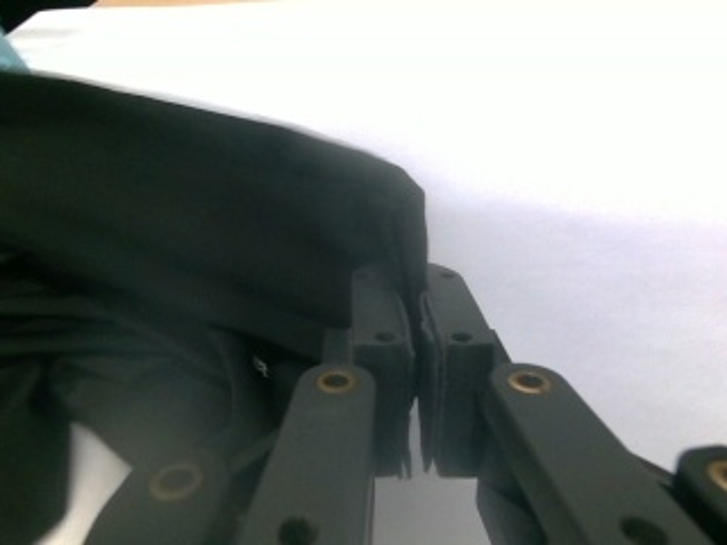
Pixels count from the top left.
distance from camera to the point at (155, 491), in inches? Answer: Close to 2.1 inches.
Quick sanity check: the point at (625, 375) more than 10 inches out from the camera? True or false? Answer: False
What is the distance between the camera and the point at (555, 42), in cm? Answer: I'd say 24.1 centimetres.
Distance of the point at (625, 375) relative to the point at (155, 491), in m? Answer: Approximately 0.127 metres.
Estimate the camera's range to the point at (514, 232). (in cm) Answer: Its depth is about 17.7 centimetres.
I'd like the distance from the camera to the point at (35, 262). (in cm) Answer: 19.0 centimetres, roughly.
